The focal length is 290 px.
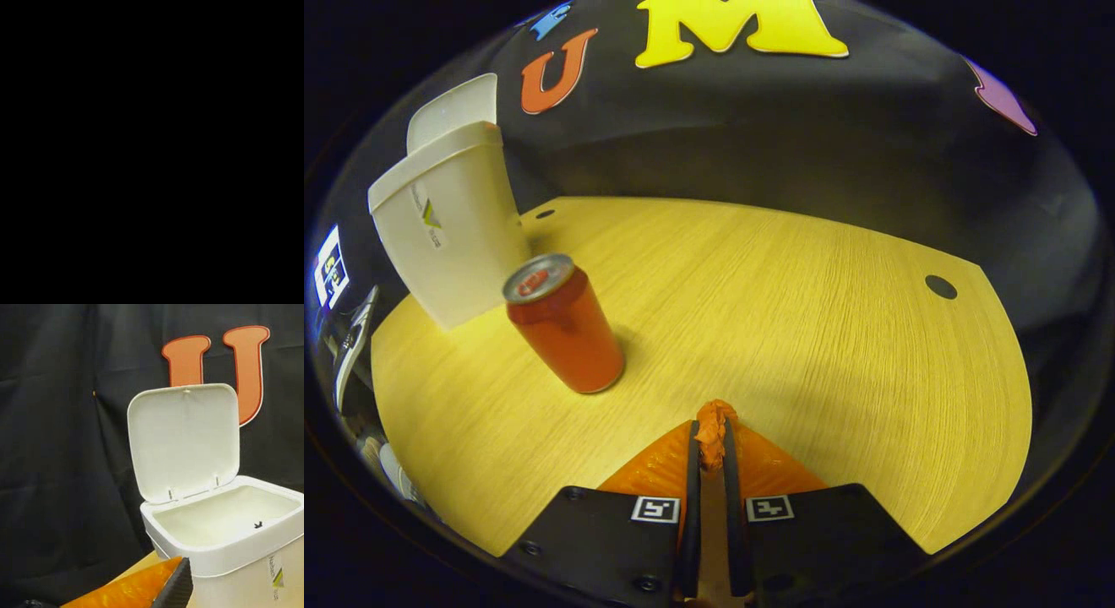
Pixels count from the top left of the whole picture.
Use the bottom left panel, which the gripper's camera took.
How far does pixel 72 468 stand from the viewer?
0.898 metres

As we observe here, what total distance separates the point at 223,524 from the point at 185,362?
509 millimetres

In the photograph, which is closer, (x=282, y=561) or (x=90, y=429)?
(x=282, y=561)

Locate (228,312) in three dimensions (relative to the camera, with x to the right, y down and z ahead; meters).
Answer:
(0.167, -0.426, 0.635)

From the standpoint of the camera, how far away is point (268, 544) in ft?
1.007

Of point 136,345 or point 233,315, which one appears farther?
point 136,345

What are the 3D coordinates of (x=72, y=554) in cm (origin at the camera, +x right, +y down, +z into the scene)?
(-30.2, 37.1, 91.0)

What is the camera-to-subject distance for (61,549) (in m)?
0.888

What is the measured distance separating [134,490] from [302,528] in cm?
69.1

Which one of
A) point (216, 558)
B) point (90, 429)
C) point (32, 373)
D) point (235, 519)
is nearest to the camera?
point (216, 558)

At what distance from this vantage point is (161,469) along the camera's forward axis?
43.2 centimetres

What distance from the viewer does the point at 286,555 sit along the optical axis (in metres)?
0.324

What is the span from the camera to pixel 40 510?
2.793ft

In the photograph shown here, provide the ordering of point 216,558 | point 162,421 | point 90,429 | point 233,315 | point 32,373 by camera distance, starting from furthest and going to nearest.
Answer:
point 90,429
point 32,373
point 233,315
point 162,421
point 216,558

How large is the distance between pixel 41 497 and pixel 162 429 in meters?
0.607

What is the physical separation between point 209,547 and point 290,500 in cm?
16.8

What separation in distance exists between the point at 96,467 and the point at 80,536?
0.272 m

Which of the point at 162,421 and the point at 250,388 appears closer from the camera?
the point at 162,421

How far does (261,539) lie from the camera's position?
11.87 inches

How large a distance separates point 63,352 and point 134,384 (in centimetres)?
27.1

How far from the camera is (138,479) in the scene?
0.422 metres

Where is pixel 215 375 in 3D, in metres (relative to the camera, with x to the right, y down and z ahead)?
(0.156, -0.240, 0.700)

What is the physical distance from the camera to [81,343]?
2.816ft
